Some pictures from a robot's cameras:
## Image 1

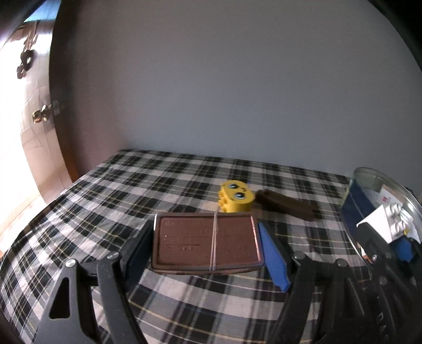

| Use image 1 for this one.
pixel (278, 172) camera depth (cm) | 33.6 |
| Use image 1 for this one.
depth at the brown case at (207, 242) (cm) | 9.8 |
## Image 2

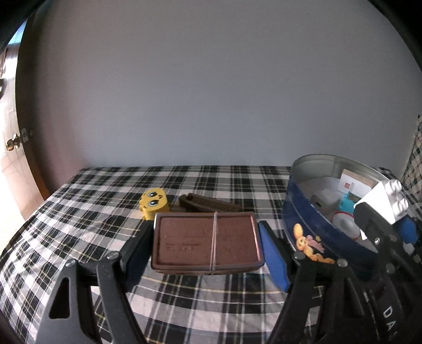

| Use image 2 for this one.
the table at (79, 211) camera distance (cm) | 25.2 |
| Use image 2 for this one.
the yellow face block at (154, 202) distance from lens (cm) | 22.2 |
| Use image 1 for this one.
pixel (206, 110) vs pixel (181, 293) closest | pixel (181, 293) |
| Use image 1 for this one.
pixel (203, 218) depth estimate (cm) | 11.0 |
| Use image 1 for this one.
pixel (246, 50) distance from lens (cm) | 25.6 |
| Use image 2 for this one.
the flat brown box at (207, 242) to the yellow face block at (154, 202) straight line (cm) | 14.4 |
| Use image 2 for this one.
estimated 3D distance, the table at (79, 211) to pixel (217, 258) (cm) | 31.4 |
